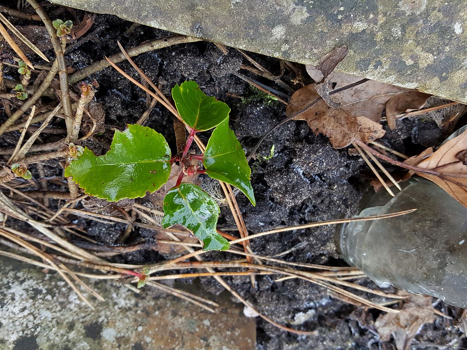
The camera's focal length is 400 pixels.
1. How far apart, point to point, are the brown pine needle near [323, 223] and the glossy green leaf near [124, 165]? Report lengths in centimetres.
Just about 12.5 cm.
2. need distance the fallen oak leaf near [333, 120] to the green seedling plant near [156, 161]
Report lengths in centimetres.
Roughly 9.4 cm in a straight line.
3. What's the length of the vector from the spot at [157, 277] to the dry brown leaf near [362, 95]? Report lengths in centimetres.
My estimate is 17.0 cm.
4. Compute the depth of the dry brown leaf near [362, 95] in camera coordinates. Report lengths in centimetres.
Around 22.0 cm.
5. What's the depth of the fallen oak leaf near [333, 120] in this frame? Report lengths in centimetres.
About 21.3 cm.
